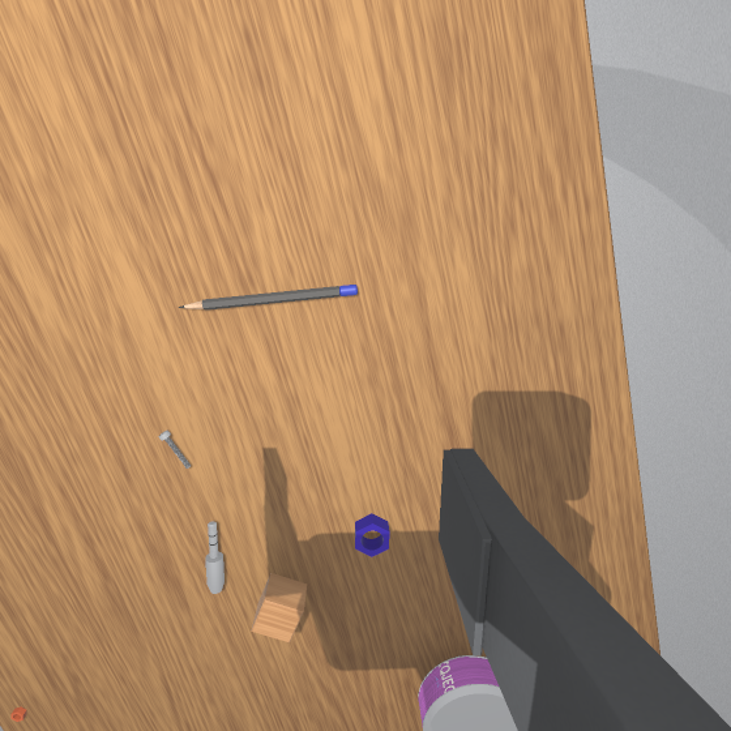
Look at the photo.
> Quick one: the nut located at (375, 543) nearer the lens than the pencil located at (273, 298)? Write 1 for yes and 0 for no.
0
> Point (405, 136) and the bolt located at (174, 448): which one is nearer to the camera?
point (405, 136)
> point (725, 56) further from lens than the can located at (464, 697)
Write 1 for yes and 0 for no.
1
> Which is nearest the camera out of point (205, 671) and the cube located at (279, 607)?
cube located at (279, 607)
